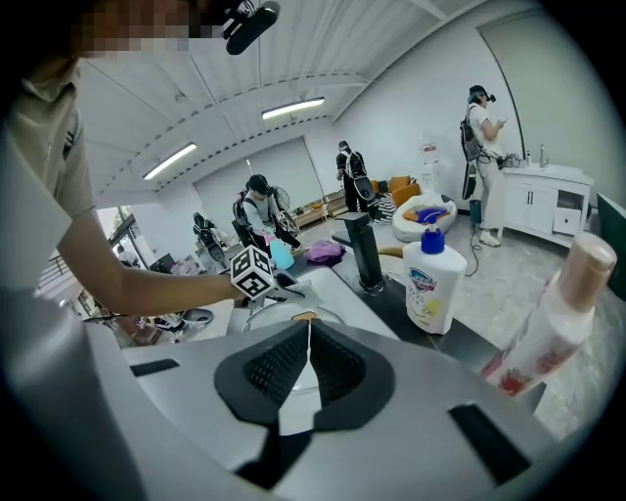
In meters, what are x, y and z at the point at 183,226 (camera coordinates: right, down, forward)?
(-3.788, -0.648, 3.484)

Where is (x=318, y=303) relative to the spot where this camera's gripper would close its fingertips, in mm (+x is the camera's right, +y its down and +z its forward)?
(22, 110, 314)

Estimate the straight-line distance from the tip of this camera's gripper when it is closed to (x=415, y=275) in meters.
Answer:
0.170

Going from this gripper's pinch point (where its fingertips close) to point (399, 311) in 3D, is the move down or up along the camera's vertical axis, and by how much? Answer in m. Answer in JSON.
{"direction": "down", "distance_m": 0.074}

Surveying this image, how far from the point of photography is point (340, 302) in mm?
397

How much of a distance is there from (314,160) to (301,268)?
4223 millimetres

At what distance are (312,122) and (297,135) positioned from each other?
609mm

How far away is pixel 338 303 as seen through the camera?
1.313ft

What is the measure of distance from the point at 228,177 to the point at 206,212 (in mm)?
1181

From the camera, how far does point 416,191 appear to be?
2334 mm

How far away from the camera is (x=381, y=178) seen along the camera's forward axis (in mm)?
3145

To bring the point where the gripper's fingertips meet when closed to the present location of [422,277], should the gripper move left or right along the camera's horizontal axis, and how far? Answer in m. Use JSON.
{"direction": "right", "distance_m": 0.153}

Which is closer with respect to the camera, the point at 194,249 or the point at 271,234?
the point at 271,234

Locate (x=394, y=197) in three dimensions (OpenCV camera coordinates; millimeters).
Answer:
(1428, -905, 2332)

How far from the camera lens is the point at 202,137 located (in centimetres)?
214.2

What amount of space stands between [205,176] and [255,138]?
1.723m

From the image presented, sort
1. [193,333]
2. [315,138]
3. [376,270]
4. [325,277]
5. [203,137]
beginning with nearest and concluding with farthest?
[376,270] < [325,277] < [193,333] < [203,137] < [315,138]

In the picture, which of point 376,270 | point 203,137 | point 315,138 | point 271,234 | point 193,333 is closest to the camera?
point 376,270

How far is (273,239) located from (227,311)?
1.870 m

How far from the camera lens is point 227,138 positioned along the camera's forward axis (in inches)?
106.15

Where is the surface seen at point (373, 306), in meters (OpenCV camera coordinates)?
(0.132, 0.128, 0.302)

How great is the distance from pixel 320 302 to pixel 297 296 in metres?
0.082

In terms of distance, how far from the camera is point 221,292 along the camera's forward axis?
0.272 meters

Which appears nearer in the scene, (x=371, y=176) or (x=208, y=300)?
(x=208, y=300)

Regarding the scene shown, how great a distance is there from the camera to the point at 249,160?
11.606 feet

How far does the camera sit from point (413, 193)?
92.08 inches

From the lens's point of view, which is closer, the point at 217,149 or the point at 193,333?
the point at 193,333
